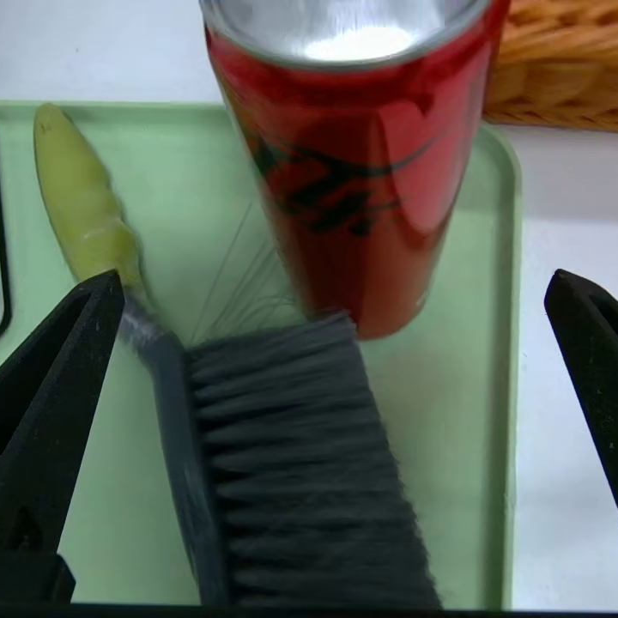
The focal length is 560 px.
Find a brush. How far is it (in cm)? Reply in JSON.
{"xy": [297, 518], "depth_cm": 16.2}
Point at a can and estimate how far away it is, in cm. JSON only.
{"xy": [350, 75], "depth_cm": 9.1}
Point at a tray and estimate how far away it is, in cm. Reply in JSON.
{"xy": [441, 367], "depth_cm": 22.1}
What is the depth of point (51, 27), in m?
0.339
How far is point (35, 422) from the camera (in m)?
0.084
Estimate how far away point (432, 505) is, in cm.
20.2
